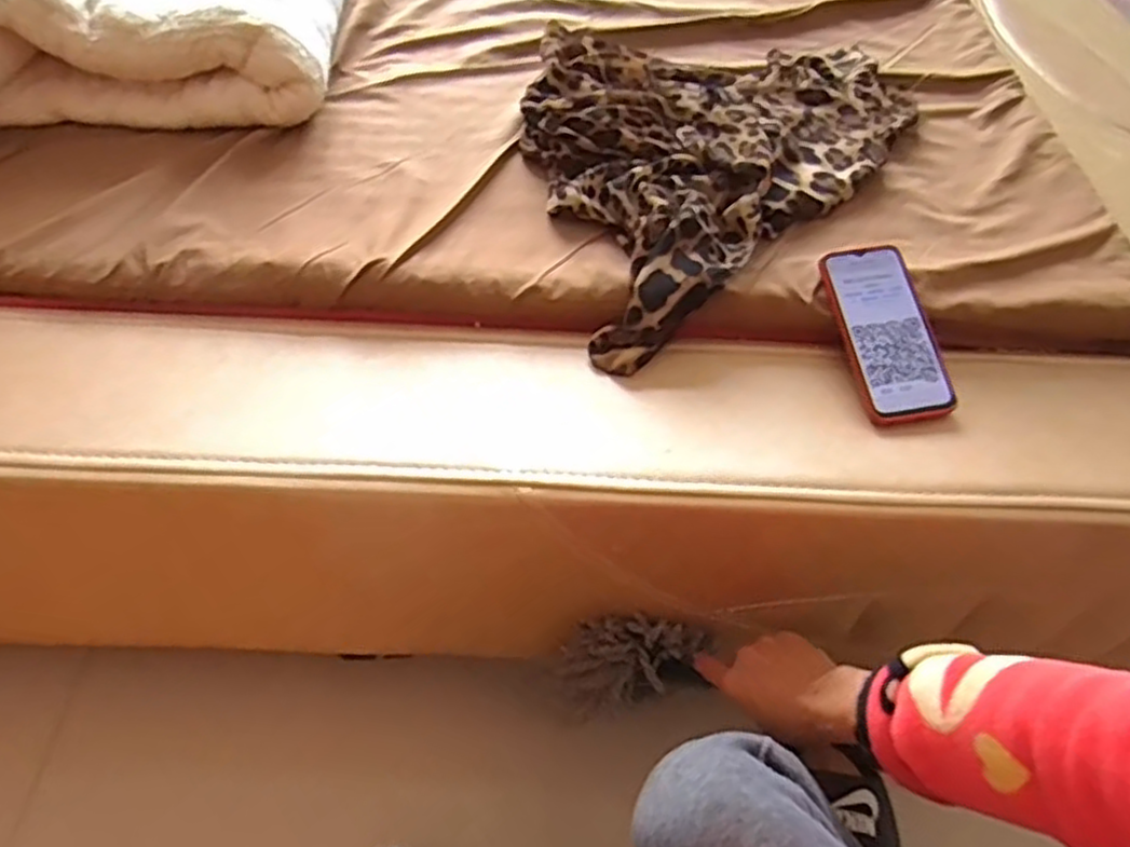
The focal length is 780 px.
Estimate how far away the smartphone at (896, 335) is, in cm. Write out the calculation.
Edge pixels: (854, 249), (916, 422)
Physical size parallel to the image plane ≈ 16.1 cm
Apparent size = √((916 - 854)² + (422 - 249)²) = 184 px
Depth = focal length × physical size / apparent size = 780 × 16.1 / 184 = 68.3 cm
